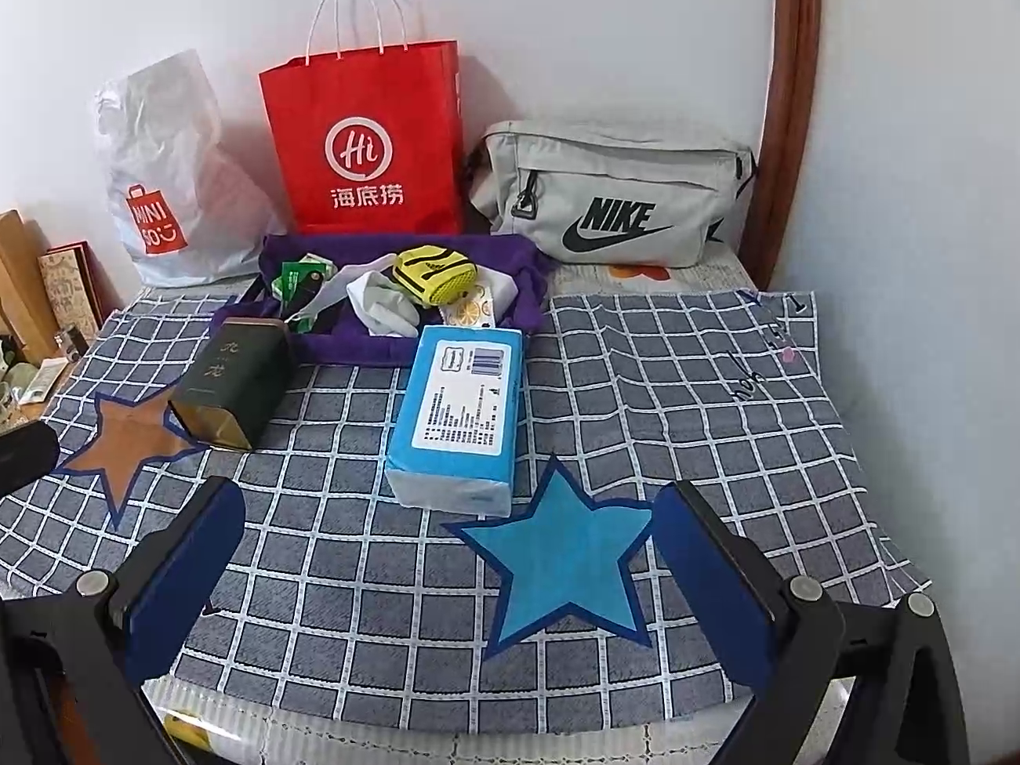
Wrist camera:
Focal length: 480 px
Input: Judging by the image, how wide do you think the blue box is?
Output: 8.7 cm.
Input: Please tell me the depth of the blue box as seen from the camera.
Output: 34.3 cm.
